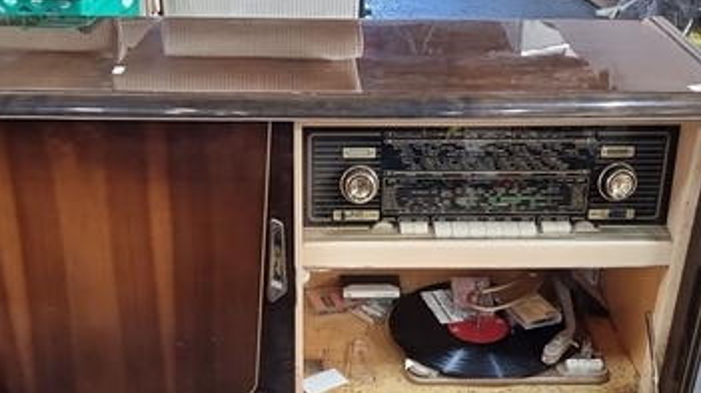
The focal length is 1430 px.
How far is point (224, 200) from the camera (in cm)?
205.1
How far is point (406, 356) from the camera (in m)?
2.41
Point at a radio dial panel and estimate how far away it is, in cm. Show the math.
Location: (488, 178)
Edge pixels: (308, 178), (672, 170)
Apparent size = sqrt((672 - 308)**2 + (178 - 170)**2) = 364 px
True size ~ 54.5 cm
Distance from the camera = focal length * true size / apparent size = 1430 * 54.5 / 364 = 214.1 cm
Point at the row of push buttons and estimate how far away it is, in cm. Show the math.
Location: (484, 228)
Edge pixels: (398, 228), (570, 228)
Apparent size = 570 - 398 = 172 px
True size ~ 26.0 cm
Distance from the camera = focal length * true size / apparent size = 1430 * 26.0 / 172 = 216.2 cm
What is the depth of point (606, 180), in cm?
214.4
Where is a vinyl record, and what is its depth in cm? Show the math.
Location: (460, 350)
Edge pixels: (388, 324), (546, 366)
Apparent size = sqrt((546 - 388)**2 + (366 - 324)**2) = 163 px
True size ~ 27.6 cm
Distance from the camera = focal length * true size / apparent size = 1430 * 27.6 / 163 = 242.1 cm
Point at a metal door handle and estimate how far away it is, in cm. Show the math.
Location: (276, 262)
Edge pixels: (274, 300), (276, 220)
Apparent size = sqrt((276 - 274)**2 + (300 - 220)**2) = 80 px
True size ~ 11.8 cm
Distance from the camera = focal length * true size / apparent size = 1430 * 11.8 / 80 = 210.9 cm
